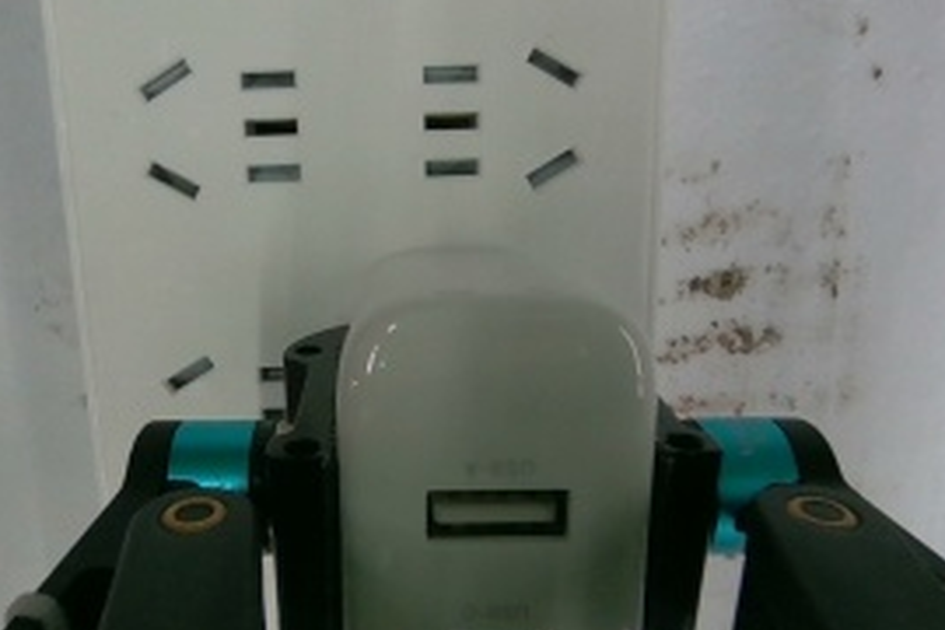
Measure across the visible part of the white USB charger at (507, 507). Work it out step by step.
Actual size ≈ 3.1 cm
Edges: (341, 507), (649, 507)
Apparent size = 649 − 341 = 308 px
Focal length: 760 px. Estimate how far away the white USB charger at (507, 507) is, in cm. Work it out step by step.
Distance from the camera = focal length × actual size ÷ apparent size = 760 × 3.1 ÷ 308 = 7.6 cm
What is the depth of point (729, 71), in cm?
13.2
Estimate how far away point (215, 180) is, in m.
0.109
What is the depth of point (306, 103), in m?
0.106
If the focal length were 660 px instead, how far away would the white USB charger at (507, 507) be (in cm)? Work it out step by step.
Distance from the camera = focal length × actual size ÷ apparent size = 660 × 3.1 ÷ 308 = 6.6 cm
